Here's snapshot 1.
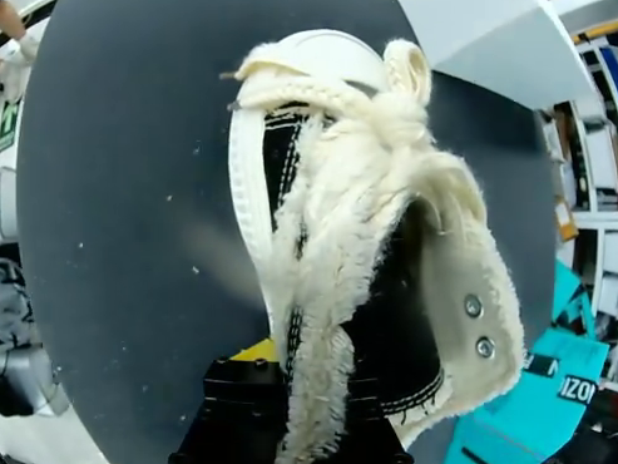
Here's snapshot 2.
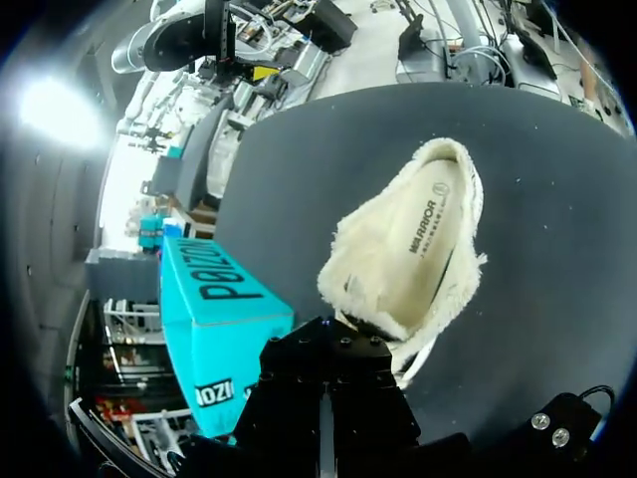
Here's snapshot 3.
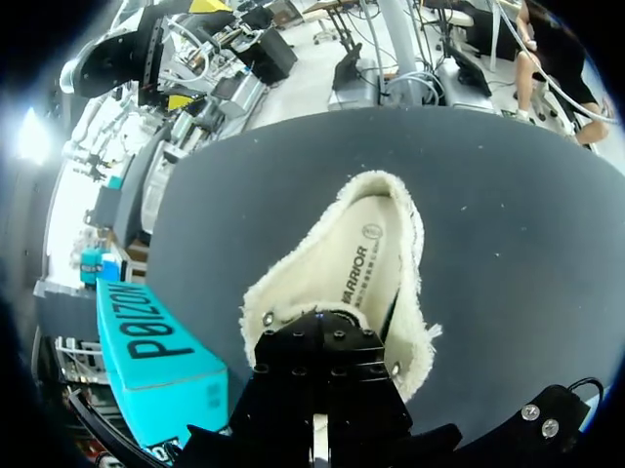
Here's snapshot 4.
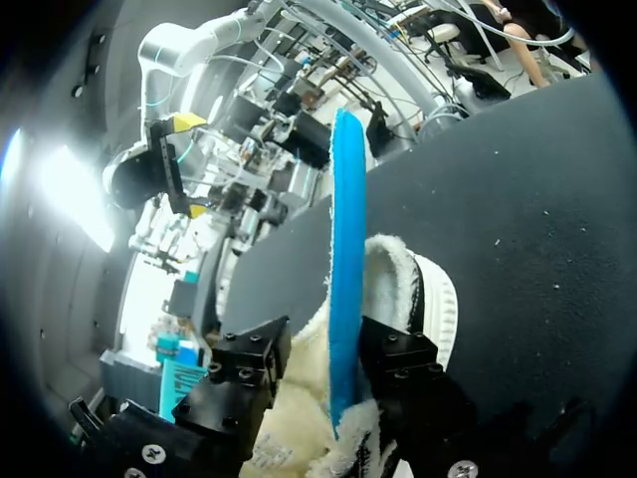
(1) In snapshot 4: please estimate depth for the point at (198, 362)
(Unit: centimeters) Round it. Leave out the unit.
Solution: 96
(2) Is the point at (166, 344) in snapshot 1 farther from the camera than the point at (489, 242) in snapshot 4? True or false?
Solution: true
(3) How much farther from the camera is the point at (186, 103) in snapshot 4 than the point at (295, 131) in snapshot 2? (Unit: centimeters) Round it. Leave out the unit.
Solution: 236
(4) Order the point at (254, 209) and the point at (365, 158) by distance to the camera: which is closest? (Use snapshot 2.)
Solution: point at (365, 158)
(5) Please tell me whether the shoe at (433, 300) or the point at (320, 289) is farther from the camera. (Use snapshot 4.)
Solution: point at (320, 289)
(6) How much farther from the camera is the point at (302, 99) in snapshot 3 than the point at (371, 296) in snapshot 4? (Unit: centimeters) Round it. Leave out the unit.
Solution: 124
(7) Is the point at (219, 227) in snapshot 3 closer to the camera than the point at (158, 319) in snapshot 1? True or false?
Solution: false
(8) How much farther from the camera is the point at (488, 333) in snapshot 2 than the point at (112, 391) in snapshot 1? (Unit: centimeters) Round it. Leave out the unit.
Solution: 2
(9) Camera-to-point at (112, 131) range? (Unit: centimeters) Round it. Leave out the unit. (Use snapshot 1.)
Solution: 12
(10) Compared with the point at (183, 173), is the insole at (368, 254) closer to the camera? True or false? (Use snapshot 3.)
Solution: true
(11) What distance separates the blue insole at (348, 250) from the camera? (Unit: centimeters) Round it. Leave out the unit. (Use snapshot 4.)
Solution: 8
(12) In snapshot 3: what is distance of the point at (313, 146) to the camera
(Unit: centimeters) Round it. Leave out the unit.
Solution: 24
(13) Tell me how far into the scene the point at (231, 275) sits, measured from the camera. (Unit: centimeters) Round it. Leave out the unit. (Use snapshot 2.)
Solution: 36
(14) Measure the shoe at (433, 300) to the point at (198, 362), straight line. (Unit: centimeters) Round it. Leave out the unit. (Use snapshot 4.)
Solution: 136
